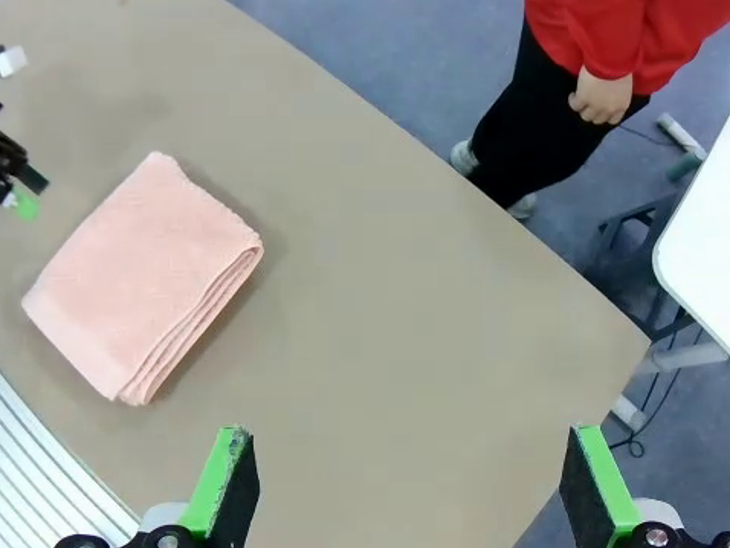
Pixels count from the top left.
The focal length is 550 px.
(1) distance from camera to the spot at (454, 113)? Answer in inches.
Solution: 68.6 in
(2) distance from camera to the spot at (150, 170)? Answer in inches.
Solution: 24.8 in
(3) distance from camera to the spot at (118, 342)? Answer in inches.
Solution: 23.1 in
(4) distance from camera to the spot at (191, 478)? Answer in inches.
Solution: 23.9 in
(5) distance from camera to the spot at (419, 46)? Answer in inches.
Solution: 70.9 in
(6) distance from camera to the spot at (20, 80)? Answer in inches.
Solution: 28.3 in
